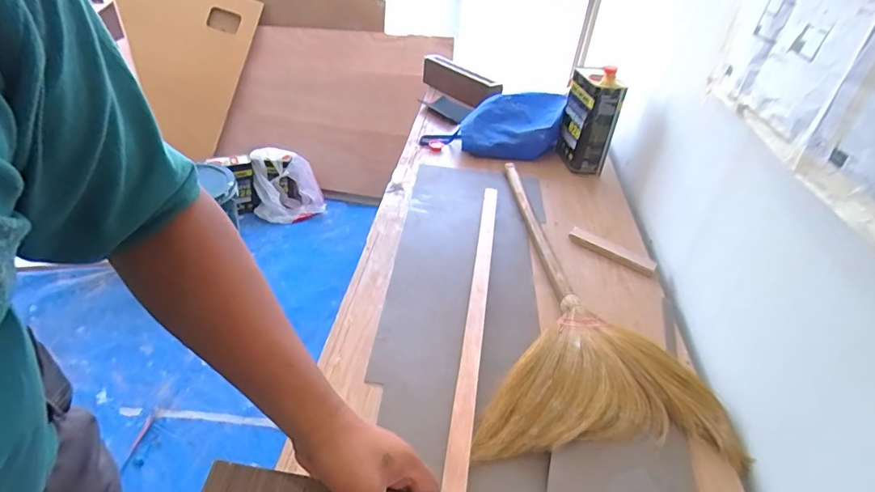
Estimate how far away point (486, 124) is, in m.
1.28
